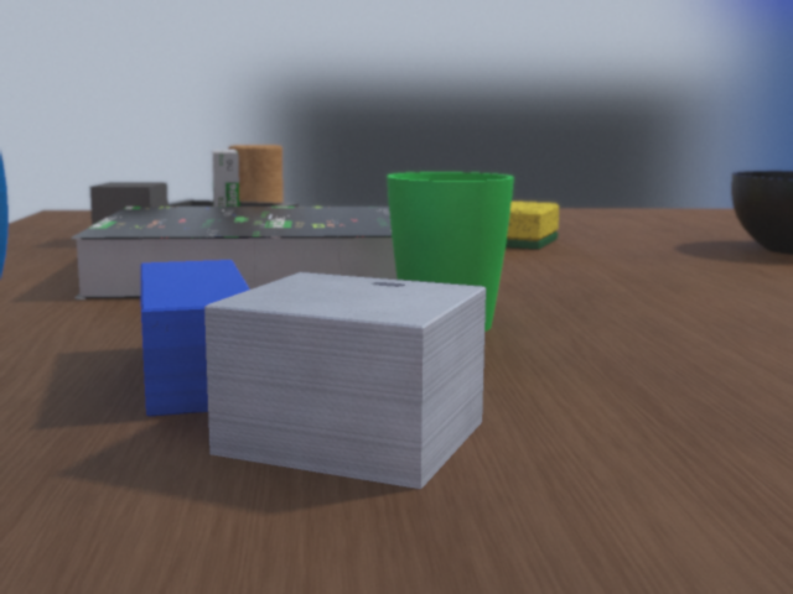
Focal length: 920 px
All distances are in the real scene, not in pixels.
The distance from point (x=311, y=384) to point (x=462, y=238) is 0.148 metres.
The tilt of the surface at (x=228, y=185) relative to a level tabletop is 90 degrees.
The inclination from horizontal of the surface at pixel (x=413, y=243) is 83 degrees.
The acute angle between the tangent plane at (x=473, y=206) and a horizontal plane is 85 degrees.
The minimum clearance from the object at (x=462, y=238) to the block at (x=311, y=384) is 0.089 metres.
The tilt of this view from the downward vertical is 78 degrees.
